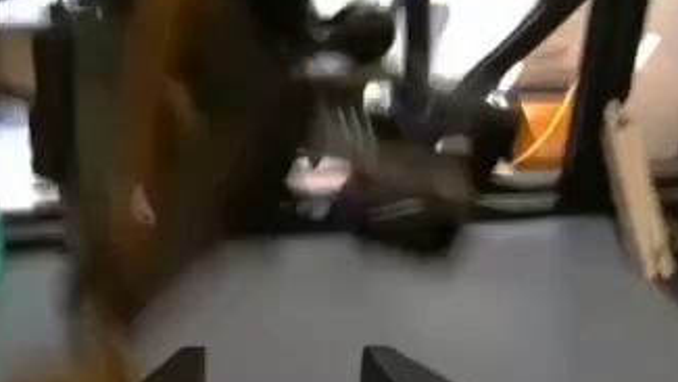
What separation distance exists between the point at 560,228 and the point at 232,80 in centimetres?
52.9

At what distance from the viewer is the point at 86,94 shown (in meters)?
0.163

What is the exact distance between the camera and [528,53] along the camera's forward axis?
596mm

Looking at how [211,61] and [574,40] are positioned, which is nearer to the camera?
[211,61]

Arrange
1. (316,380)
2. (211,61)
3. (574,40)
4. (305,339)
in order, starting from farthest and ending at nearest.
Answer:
(574,40)
(305,339)
(316,380)
(211,61)

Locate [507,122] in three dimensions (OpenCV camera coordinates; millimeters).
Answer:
(49, -20, 217)

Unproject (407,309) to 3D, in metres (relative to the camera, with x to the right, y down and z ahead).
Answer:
(0.048, 0.087, 0.503)

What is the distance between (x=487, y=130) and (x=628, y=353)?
0.315 metres

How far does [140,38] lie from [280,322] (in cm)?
35.0

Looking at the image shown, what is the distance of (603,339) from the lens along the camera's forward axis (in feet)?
1.575

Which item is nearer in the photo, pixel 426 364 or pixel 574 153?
pixel 426 364

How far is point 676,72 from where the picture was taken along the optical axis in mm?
3288

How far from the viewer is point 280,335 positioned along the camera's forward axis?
466 millimetres

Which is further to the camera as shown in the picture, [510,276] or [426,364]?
[510,276]

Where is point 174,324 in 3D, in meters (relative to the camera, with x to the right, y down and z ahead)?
(-0.119, 0.096, 0.472)

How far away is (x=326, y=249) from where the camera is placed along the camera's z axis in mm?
592

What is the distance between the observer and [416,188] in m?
0.207

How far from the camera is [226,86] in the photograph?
15.8 centimetres

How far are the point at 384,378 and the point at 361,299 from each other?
1.394 ft

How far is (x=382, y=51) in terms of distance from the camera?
103.6 cm

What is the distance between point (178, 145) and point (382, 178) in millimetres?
72

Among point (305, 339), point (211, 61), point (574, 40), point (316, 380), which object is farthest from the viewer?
point (574, 40)

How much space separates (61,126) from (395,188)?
9.8 cm
